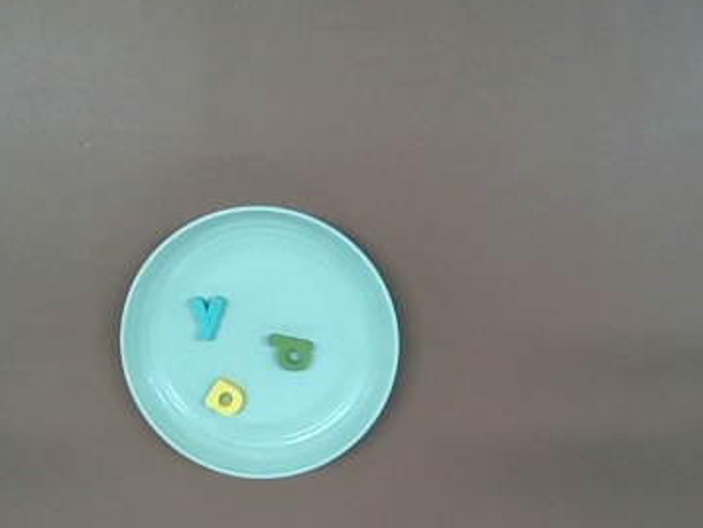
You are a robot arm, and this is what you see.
The camera sees the surface at 221,361 at a depth of 56.0 cm.
The distance separating the surface at 221,361 and the surface at 54,414 is roughly 13.8 cm.
Along the camera's viewing axis, the surface at 357,264 is 53.7 cm out.
